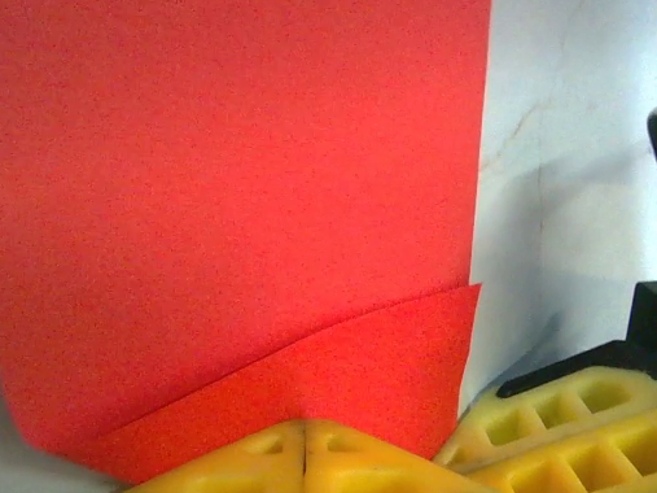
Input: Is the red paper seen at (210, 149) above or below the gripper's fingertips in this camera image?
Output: above
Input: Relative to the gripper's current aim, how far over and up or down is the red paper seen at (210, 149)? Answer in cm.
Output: left: 1.4 and up: 5.4
